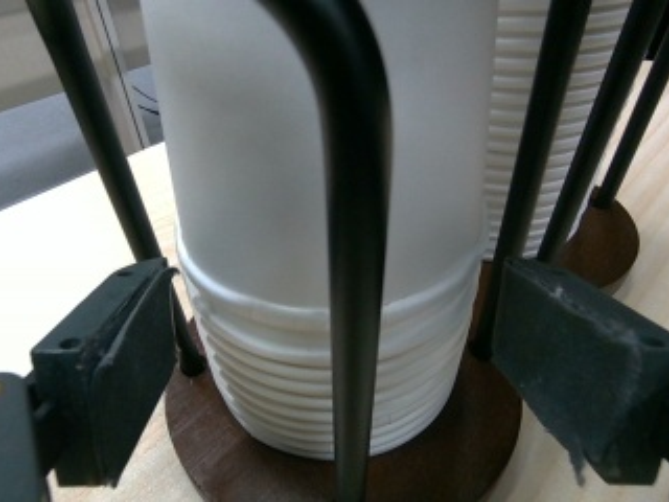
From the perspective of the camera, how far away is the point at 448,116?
0.064 m

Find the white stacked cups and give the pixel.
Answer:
(316, 210)

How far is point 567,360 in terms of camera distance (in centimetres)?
7.6

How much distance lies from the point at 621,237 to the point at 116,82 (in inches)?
60.64

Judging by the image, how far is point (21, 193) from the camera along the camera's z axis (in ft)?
4.843

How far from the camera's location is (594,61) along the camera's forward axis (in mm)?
129

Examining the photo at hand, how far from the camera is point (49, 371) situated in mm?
58

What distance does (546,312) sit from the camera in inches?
3.18

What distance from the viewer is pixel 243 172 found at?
0.072 meters

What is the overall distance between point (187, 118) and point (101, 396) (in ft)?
0.141

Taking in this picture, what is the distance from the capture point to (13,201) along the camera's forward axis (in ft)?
4.707

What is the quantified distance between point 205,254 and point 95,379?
0.089ft

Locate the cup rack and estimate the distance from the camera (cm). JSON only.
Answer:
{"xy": [348, 210], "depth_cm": 4.6}

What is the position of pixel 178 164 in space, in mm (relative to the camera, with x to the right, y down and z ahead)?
(-25, -14, 71)

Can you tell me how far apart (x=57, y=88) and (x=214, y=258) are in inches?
59.80

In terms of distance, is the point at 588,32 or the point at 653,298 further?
the point at 653,298

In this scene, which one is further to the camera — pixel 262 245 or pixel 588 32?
pixel 588 32

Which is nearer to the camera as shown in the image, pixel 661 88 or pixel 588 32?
pixel 588 32

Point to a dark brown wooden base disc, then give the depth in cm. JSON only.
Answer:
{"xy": [201, 429], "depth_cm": 12.4}

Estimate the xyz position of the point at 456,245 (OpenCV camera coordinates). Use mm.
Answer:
(24, -1, 91)
